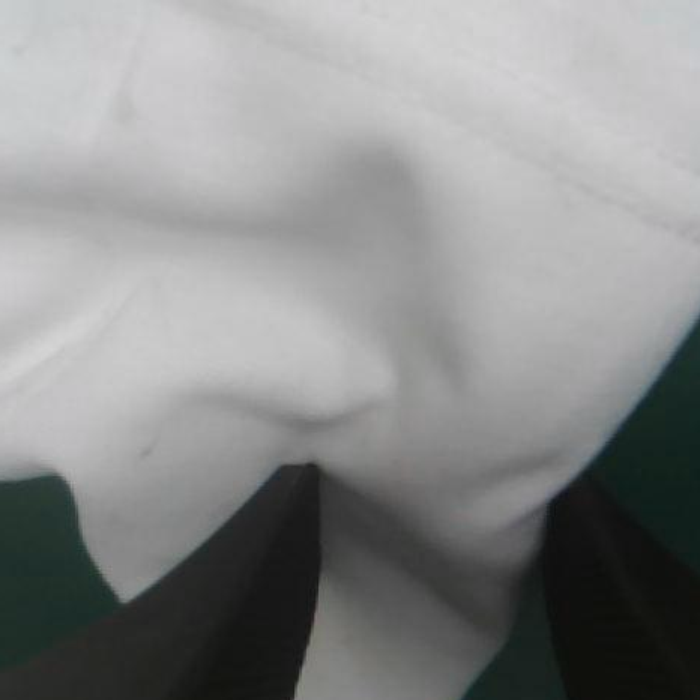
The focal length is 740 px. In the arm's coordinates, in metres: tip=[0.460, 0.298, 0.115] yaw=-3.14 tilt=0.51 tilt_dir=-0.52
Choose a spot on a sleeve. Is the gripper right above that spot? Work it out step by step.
Sleeve: at (362, 281)
Going straight down, the gripper lands at: (431, 521)
Offset right in the picture ≈ -0.010 m
Offset up in the picture ≈ 0.040 m
Picture right, in the arm's axes = (cos(yaw), sin(yaw)) = (cos(-3.14), sin(-3.14)) = (-1.000, -0.002)
Picture up, in the arm's axes = (-sin(yaw), cos(yaw)) = (0.002, -1.000)
Move = offset right × picture right + offset up × picture up = -0.010 × (-1.000, -0.002) + 0.040 × (0.002, -1.000) = (0.010, -0.040) m
Goal = tip + move = (0.460, 0.298) + (0.010, -0.040) = (0.470, 0.258) m
Distance to move = √(0.010² + (-0.040)²) = 0.041 m
Lined up (within 0.02 m)? 0.041 ≥ 0.02, so no
